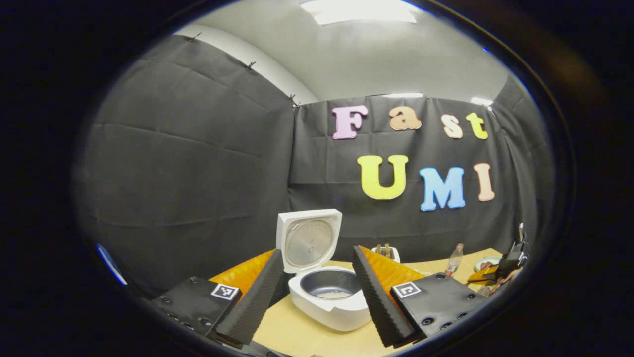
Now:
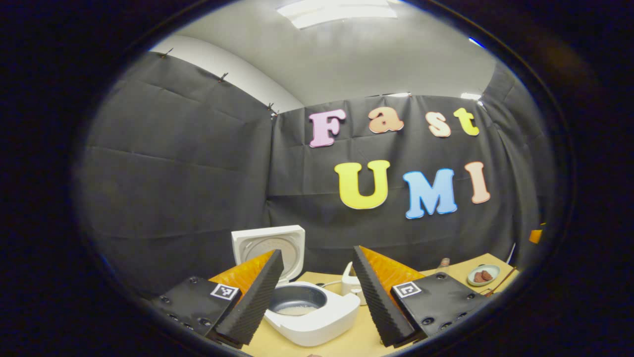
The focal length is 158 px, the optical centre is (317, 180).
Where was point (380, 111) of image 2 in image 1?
[400, 110]
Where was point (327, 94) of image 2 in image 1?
[346, 91]
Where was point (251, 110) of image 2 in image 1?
[275, 99]
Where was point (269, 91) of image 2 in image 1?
[289, 83]
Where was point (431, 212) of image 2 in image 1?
[442, 206]
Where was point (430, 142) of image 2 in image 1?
[444, 141]
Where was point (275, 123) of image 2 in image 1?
[297, 113]
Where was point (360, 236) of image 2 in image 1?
[378, 225]
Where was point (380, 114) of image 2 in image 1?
[400, 112]
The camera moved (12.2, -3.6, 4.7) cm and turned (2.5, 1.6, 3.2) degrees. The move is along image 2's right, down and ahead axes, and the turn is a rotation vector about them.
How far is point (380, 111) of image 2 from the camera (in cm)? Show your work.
In image 1: (400, 110)
Lens distortion: too large to triangulate
Depth by eye ~ 98.8 cm
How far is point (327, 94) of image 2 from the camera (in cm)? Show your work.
In image 1: (346, 91)
Lens distortion: too large to triangulate
Depth by eye ~ 259.3 cm
